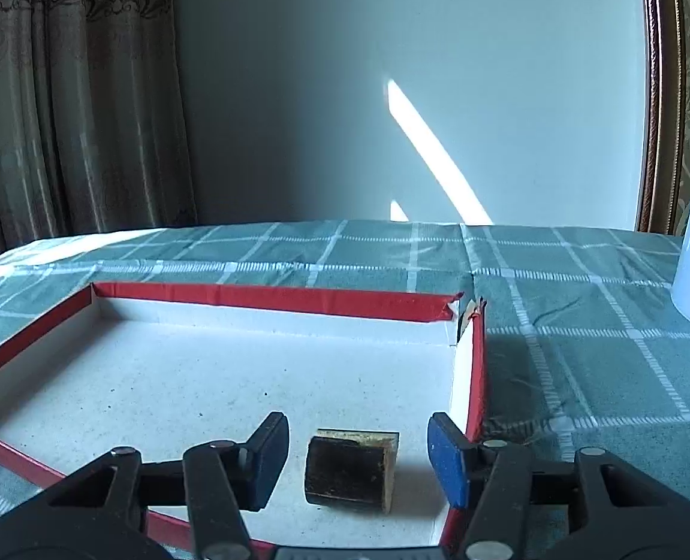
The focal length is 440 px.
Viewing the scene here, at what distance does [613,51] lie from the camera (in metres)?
0.728

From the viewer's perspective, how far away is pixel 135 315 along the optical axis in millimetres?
348

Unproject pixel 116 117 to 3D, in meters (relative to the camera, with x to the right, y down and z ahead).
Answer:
(-0.626, -0.458, 1.066)

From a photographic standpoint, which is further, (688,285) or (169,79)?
(169,79)

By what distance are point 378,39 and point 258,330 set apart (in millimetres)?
886

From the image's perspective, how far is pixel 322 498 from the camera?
168mm

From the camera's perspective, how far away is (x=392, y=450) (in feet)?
0.518

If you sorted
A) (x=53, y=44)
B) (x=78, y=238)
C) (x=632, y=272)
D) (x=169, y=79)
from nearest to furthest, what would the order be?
(x=632, y=272) < (x=78, y=238) < (x=53, y=44) < (x=169, y=79)

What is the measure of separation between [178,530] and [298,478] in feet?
0.259

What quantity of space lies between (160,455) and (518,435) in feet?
0.617

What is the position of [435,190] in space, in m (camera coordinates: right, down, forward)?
(0.212, -0.213, 1.034)

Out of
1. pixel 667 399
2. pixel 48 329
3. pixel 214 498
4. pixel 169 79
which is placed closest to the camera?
pixel 214 498

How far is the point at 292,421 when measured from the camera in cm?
23.3

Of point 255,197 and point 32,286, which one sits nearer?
point 32,286

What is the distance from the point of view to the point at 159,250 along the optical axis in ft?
1.709

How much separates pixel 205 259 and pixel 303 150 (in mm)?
735

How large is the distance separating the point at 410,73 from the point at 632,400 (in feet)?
2.992

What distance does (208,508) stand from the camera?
0.066m

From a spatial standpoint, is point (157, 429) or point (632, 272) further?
point (632, 272)

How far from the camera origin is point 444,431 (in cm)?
10.9

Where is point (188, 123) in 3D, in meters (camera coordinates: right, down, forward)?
(-0.471, -0.479, 1.244)

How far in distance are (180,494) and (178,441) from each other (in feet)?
0.497

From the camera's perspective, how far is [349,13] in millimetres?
952
